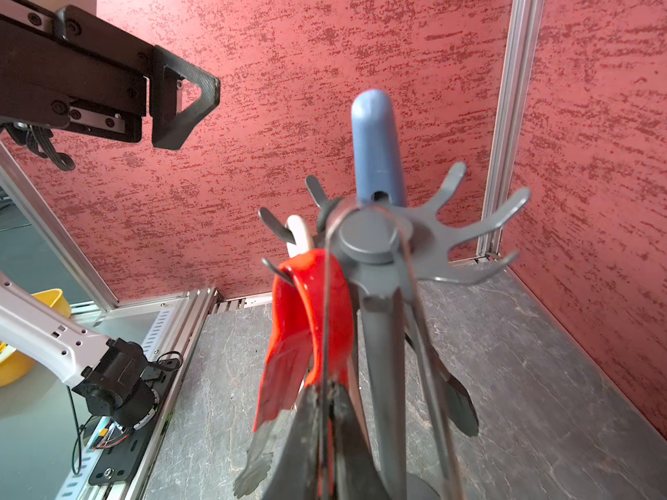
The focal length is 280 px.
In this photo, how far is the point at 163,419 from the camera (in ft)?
1.616

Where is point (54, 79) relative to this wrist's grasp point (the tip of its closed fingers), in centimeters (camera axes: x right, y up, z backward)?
(-16.4, 14.4, -6.2)

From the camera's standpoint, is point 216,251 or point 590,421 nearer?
point 590,421

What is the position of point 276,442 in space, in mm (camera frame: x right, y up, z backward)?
(-33, -102, -160)

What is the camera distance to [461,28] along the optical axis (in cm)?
49.6

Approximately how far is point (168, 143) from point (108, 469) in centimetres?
50.3

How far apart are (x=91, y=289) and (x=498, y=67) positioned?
1.050 meters

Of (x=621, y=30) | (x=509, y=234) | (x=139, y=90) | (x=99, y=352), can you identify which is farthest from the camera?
(x=509, y=234)

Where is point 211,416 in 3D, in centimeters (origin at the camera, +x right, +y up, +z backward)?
(-21.3, -27.0, -48.4)

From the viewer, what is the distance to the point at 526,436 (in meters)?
0.402

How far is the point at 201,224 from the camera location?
2.160 ft

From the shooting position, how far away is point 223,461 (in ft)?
1.403

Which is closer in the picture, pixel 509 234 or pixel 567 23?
pixel 567 23

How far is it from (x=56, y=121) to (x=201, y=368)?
511mm

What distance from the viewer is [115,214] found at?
0.630m

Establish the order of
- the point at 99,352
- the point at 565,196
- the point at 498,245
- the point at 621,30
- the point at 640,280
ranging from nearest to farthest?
the point at 621,30
the point at 640,280
the point at 99,352
the point at 565,196
the point at 498,245

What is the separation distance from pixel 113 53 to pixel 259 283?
62.6 cm

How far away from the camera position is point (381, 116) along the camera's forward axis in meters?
0.107

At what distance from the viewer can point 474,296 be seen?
606 mm

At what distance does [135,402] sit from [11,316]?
0.210 metres

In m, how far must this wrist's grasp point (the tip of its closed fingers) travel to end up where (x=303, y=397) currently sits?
0.014

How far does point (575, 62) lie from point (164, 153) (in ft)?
2.371

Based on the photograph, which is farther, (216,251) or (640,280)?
(216,251)

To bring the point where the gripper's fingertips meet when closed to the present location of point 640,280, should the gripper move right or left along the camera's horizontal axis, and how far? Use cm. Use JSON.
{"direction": "right", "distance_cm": 40.6}

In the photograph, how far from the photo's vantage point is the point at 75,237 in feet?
2.150

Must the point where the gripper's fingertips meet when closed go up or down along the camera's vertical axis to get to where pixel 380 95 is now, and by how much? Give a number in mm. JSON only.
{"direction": "up", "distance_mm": 103}

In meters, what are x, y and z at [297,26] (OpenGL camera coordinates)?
(-0.064, 0.358, -0.473)
